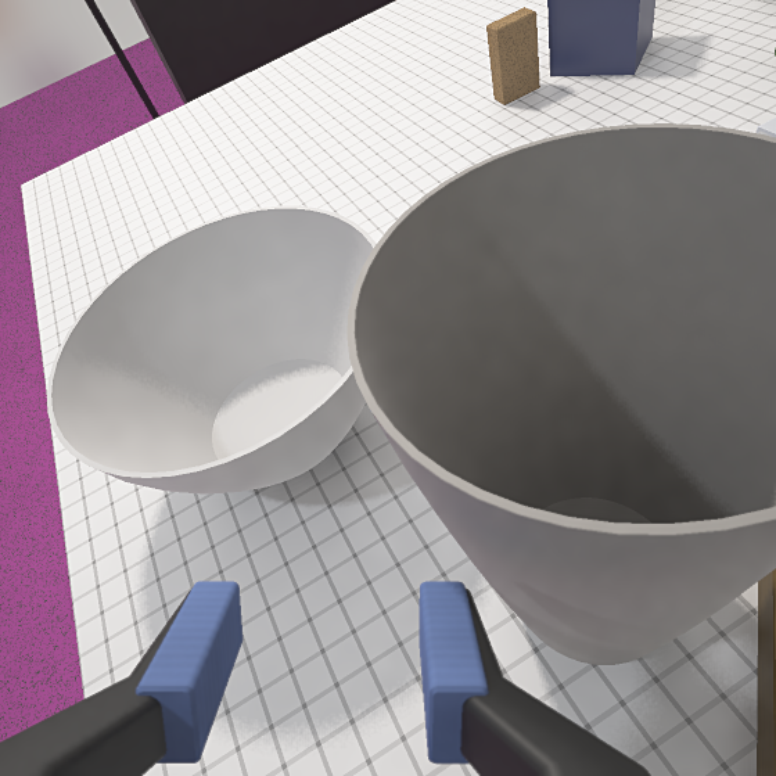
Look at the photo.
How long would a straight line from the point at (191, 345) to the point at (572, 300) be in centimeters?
about 20.8 centimetres
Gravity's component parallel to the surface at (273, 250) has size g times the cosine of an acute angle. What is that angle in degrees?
about 21 deg
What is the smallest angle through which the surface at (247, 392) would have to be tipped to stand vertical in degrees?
about 90 deg
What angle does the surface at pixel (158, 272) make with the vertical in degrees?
about 14 deg
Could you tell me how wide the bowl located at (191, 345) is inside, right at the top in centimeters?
about 14.4 centimetres
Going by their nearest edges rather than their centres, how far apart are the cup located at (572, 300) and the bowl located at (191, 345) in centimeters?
about 4.6 centimetres
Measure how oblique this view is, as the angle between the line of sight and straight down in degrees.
about 41 deg
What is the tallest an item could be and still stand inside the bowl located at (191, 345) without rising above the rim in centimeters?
about 7.1 centimetres
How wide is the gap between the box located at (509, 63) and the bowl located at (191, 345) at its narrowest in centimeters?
about 23.0 centimetres
